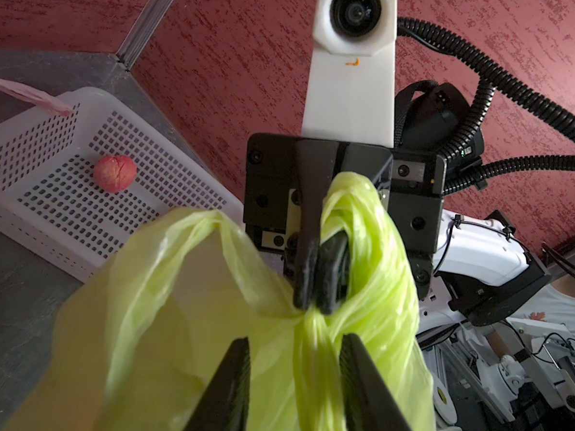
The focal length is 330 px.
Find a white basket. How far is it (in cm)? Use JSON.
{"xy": [36, 120], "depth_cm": 43.1}
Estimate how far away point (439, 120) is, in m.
0.23
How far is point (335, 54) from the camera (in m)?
0.15
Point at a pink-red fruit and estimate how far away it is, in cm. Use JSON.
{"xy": [115, 173], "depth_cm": 52.8}
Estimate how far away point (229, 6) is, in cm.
77.2
